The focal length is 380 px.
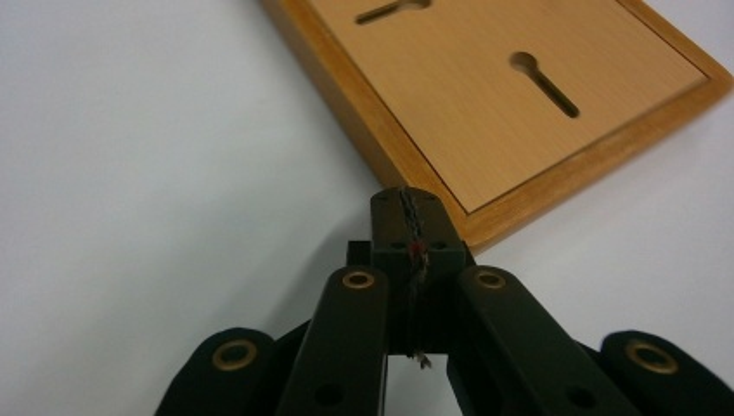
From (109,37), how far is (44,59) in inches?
0.96

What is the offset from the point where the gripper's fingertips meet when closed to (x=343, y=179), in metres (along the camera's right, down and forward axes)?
(-0.018, -0.016, 0.013)

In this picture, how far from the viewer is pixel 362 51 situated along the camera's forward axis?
0.11 metres

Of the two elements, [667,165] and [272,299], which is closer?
[272,299]

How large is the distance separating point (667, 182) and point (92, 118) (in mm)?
204

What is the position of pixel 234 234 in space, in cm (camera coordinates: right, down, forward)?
(-4.0, 0.9, 11.6)

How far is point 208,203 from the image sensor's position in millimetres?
119

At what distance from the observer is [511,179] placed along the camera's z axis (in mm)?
96

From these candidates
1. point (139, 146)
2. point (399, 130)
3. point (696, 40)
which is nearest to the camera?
point (399, 130)

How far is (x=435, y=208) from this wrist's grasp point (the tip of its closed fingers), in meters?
0.03

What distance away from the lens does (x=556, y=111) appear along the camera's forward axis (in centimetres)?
10.5

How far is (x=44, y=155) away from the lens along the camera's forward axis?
124mm

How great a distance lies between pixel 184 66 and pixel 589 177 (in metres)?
0.14

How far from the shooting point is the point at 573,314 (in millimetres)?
110

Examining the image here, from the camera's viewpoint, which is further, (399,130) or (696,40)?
(696,40)

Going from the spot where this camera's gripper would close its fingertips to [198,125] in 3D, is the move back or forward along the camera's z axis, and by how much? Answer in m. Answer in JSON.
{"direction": "forward", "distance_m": 0.020}

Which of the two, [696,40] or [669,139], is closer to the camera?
[669,139]

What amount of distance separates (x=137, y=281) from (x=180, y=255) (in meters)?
0.01

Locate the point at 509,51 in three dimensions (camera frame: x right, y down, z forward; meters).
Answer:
(0.045, -0.049, 0.116)

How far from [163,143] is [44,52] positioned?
67 mm

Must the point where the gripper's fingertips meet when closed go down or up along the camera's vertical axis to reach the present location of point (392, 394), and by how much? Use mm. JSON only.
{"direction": "down", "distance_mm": 41}

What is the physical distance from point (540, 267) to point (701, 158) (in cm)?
8.1

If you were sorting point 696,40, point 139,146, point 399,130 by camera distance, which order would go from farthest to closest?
point 696,40 > point 139,146 > point 399,130

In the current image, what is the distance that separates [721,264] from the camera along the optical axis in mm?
119

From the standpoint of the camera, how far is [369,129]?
3.92 inches

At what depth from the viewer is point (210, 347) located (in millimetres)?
58

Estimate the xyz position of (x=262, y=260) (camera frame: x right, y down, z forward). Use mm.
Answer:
(-31, 16, 112)
